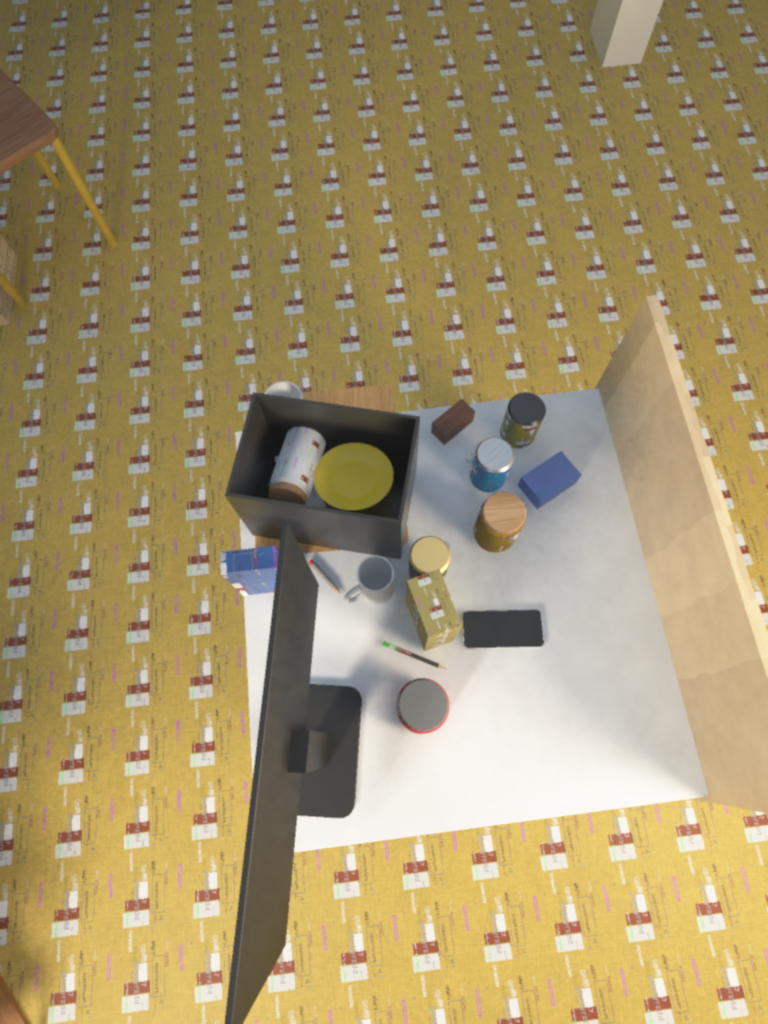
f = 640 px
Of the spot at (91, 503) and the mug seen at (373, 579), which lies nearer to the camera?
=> the mug seen at (373, 579)
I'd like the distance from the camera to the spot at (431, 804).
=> roughly 1.1 m
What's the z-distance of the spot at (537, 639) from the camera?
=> roughly 1.2 m
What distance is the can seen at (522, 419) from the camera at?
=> roughly 1.2 m
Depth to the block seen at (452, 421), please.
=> roughly 1.3 m
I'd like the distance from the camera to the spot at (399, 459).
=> roughly 1.3 m
